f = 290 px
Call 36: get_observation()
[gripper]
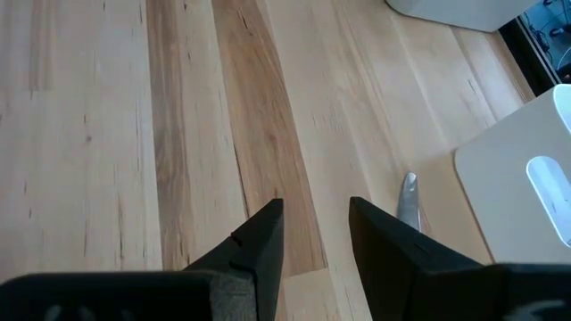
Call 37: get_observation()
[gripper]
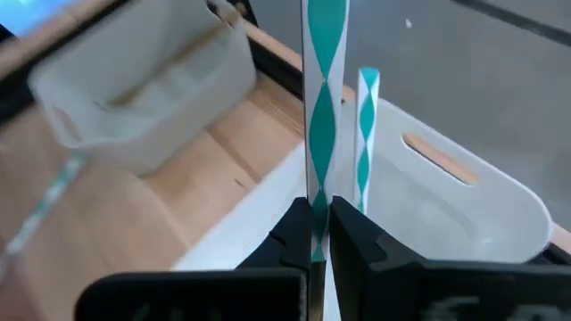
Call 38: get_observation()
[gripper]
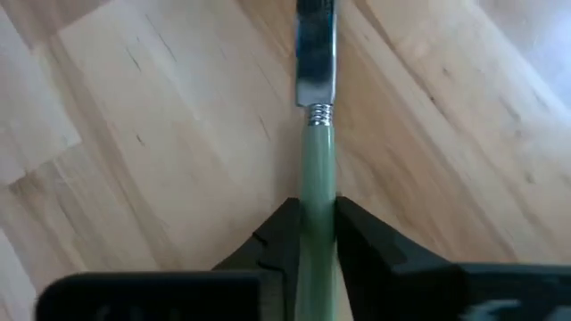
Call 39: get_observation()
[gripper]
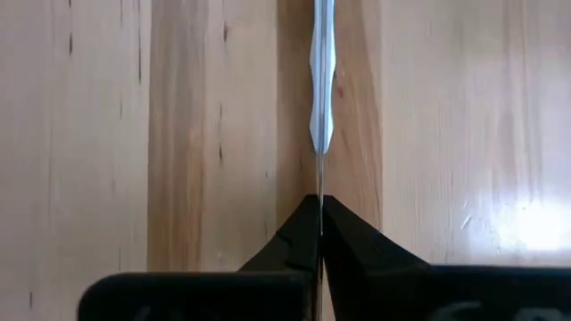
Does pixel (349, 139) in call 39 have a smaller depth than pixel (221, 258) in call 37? yes
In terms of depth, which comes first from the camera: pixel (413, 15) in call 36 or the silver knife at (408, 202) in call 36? silver knife at (408, 202) in call 36
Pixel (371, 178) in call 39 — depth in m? 0.088
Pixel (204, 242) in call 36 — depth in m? 0.152
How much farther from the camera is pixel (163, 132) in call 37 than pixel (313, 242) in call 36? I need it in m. 0.102
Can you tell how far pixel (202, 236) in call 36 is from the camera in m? 0.153
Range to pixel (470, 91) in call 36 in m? 0.295
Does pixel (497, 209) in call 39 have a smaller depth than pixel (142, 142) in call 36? yes
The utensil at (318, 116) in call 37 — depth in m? 0.086
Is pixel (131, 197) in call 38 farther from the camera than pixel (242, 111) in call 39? yes
